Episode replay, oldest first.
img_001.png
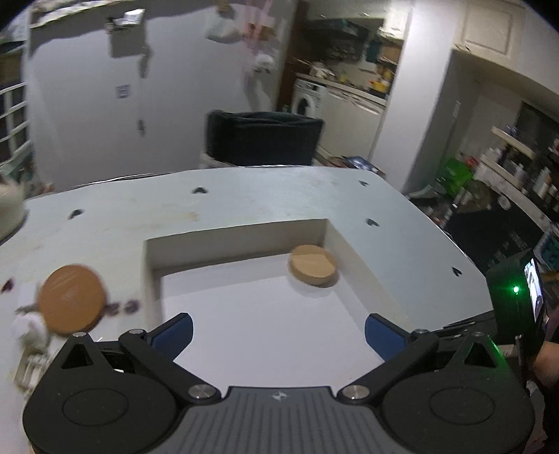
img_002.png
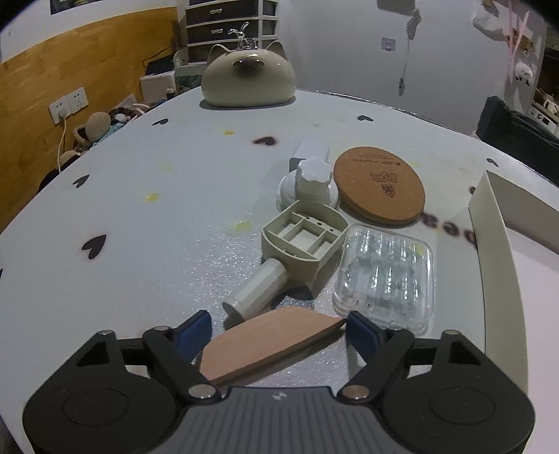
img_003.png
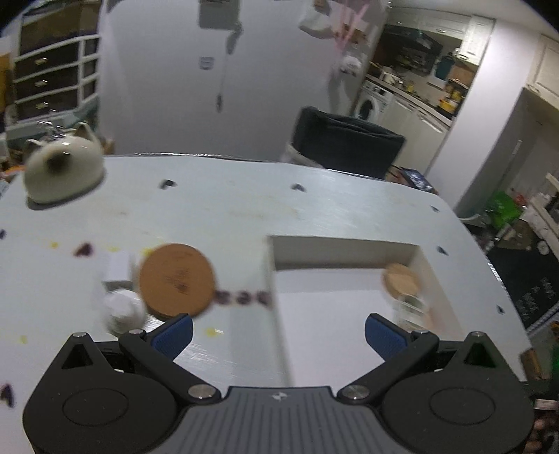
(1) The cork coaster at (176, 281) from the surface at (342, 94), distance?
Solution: 1.096 meters.
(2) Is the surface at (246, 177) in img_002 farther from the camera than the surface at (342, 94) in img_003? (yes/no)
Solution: No.
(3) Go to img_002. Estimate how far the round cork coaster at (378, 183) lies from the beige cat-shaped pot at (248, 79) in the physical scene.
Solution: 0.302 meters.
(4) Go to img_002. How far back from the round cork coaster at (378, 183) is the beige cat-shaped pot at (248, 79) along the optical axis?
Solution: 0.135 meters.
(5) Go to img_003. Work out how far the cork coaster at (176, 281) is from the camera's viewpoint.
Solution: 0.291 meters.
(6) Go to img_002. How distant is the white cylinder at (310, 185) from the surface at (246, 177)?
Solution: 0.090 meters.
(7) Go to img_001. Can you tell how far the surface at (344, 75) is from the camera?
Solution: 2.312 meters.
